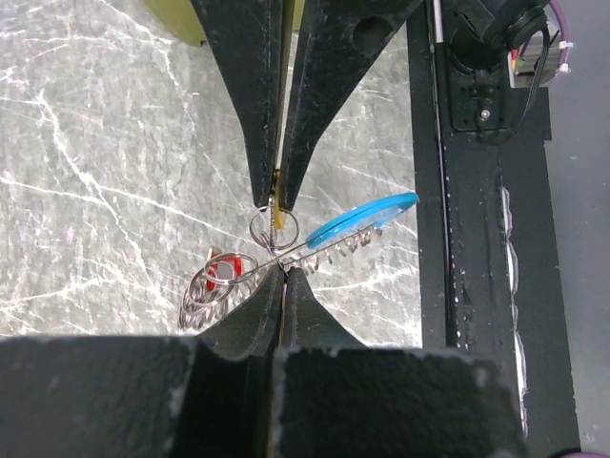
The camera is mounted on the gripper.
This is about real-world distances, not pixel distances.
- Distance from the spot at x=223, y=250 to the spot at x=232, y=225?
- 3.3 cm
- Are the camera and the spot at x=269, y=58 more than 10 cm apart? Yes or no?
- no
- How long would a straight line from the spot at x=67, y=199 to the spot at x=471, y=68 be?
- 54.6 cm
